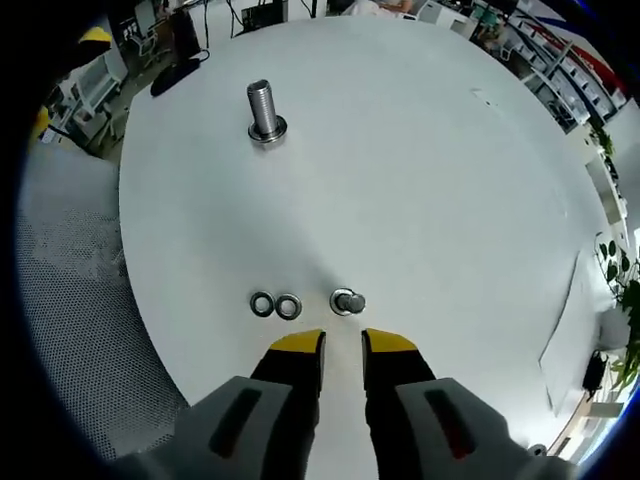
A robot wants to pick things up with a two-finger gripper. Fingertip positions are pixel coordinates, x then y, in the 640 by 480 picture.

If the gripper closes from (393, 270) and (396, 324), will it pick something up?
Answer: No

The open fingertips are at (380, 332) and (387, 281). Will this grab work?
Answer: No

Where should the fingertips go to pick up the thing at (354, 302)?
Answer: [[352, 280], [352, 327]]

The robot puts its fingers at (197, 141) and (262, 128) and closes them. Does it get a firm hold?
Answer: No

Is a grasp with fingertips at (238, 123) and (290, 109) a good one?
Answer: Yes

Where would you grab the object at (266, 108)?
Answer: [[230, 122], [298, 109]]

